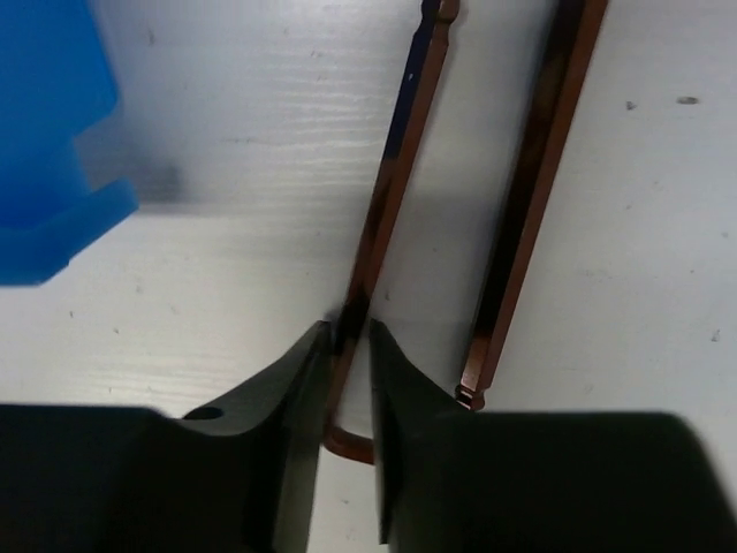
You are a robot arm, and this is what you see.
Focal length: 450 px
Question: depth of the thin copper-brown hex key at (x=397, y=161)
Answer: About 0.116 meters.

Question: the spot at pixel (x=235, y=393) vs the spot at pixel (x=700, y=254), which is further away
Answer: The spot at pixel (x=700, y=254).

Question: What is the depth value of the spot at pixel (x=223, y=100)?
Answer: About 0.114 meters.

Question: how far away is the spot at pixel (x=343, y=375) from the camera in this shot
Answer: About 0.160 meters.

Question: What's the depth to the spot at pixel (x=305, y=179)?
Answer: About 0.123 meters.

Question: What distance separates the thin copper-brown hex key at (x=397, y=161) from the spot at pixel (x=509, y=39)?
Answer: About 0.037 meters.

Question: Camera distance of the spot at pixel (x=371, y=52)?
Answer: About 0.104 meters.

